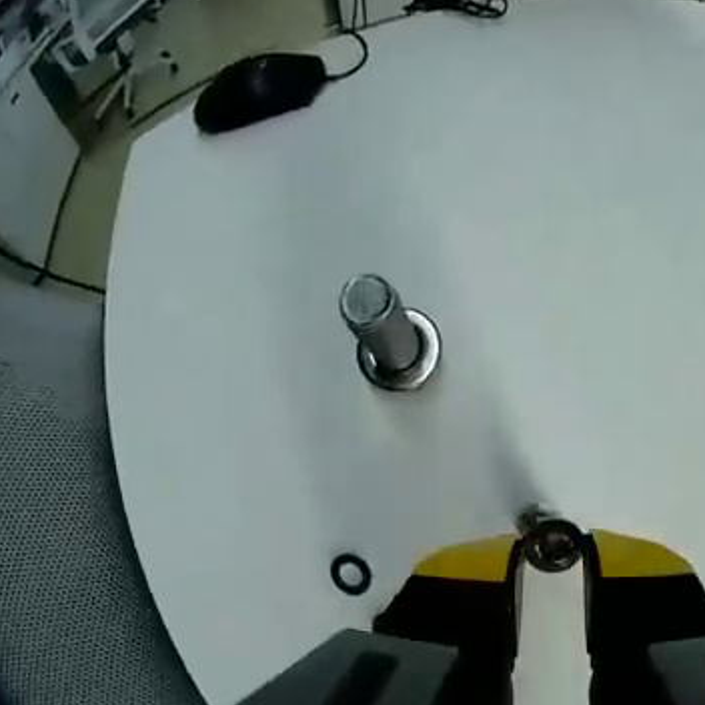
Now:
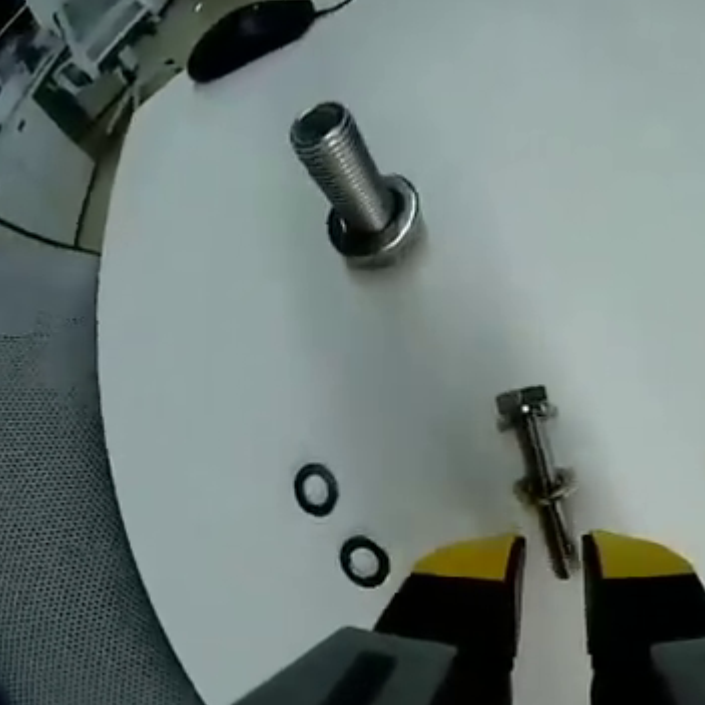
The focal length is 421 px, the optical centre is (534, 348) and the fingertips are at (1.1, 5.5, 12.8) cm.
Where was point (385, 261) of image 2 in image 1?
[405, 389]
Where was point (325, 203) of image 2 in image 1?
[355, 341]
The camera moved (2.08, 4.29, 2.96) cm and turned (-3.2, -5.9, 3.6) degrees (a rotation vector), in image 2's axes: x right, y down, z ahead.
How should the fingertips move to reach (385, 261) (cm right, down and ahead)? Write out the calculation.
Match in image 1: (405, 389)
Lens distortion: small
With the camera's turn undone = (405, 389) rotated by (3.2, 5.9, -3.6) degrees = (454, 371)
Disparity in y = 371 - 261 = 110 px
Pixels from centre = 371 - 348 = 23 px
Depth = (focal length * move down - pixels from centre * move ahead) / disparity = (421 * 4.29 - 23 * 2.96) / 110 = (1806.09 - 68.08) / 110 = 1738.01 / 110 = 15.8 cm
Right of the camera ~ -6.0 cm
Down from the camera ~ -3.5 cm
From the fingertips = (right, down, depth) - fingertips = (-6.0, -3.5, 15.8) - (1.1, 5.5, 12.8) = (-7.1, -9.0, 3.0) cm
Between the fingers? no
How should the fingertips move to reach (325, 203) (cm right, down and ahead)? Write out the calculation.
Match in image 1: (355, 341)
Lens distortion: too large to triangulate
Estimated depth ~ 16.3 cm
Right of the camera ~ -9.3 cm
Down from the camera ~ -6.5 cm
From the fingertips = (right, down, depth) - fingertips = (-9.3, -6.5, 16.3) - (1.1, 5.5, 12.8) = (-10.4, -12.0, 3.5) cm
Between the fingers? no
